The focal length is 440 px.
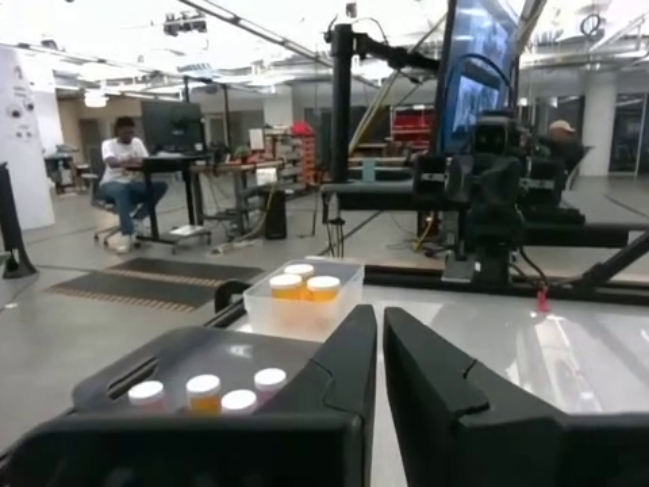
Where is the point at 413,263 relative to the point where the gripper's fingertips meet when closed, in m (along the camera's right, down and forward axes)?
(0.121, 0.010, 0.557)

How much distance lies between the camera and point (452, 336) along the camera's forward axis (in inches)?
18.26

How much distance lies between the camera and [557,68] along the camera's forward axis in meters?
3.90

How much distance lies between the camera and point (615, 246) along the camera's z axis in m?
0.65

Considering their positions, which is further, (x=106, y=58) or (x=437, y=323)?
(x=106, y=58)

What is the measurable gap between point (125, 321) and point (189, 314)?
0.36m

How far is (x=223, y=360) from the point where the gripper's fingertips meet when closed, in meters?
0.35

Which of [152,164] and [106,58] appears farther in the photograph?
[106,58]

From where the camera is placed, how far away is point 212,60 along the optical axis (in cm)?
451.7

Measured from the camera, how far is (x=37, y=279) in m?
3.30

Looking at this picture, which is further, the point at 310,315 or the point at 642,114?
the point at 642,114

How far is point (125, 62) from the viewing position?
15.013 feet

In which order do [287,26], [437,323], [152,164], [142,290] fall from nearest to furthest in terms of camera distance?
[437,323] → [142,290] → [152,164] → [287,26]

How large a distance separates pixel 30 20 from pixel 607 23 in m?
5.34

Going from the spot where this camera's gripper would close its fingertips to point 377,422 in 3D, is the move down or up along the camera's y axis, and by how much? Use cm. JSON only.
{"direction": "down", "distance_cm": 12.6}

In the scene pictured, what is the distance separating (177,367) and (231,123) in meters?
4.60

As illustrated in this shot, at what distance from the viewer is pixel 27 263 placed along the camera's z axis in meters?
3.57

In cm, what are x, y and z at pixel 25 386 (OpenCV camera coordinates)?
(-134.1, 64.0, 198.5)

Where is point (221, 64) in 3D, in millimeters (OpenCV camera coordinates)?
(-1055, -1831, 4521)

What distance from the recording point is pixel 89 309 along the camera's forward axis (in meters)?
2.71

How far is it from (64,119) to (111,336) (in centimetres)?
349.2

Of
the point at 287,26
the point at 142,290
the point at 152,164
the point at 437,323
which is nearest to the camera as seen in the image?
the point at 437,323

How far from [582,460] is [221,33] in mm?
4962

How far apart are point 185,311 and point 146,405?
7.559 feet

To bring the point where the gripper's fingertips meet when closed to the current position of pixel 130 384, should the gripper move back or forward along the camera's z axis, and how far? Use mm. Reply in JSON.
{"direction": "forward", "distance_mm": 283}

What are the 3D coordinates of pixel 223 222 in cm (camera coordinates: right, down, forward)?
(-93.0, -19.3, 409.6)

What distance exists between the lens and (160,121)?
374.2 centimetres
